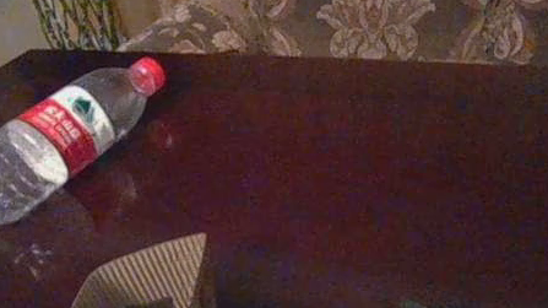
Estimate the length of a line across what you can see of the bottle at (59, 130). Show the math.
Physical span ≈ 6.0 cm
Endpoints: (38, 104), (86, 164)
Span in pixels = √((86 - 38)² + (164 - 104)²) = 77 px
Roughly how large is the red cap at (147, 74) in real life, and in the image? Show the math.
Physical span ≈ 3.4 cm
Endpoints: (136, 61), (159, 87)
Span in pixels = √((159 - 136)² + (87 - 61)²) = 35 px
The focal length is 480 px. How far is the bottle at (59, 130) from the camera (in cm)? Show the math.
Distance = focal length · physical span / span in pixels = 480 · 6.0 / 77 = 37.4 cm
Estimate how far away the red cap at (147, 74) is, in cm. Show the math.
Distance = focal length · physical span / span in pixels = 480 · 3.4 / 35 = 46.6 cm
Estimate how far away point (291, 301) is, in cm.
28.0
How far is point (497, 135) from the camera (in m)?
0.369
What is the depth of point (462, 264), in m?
0.282
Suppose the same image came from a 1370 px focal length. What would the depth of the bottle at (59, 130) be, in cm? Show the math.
Distance = focal length · physical span / span in pixels = 1370 · 6.0 / 77 = 106.8 cm
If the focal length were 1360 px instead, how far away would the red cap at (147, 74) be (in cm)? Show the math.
Distance = focal length · physical span / span in pixels = 1360 · 3.4 / 35 = 132.1 cm
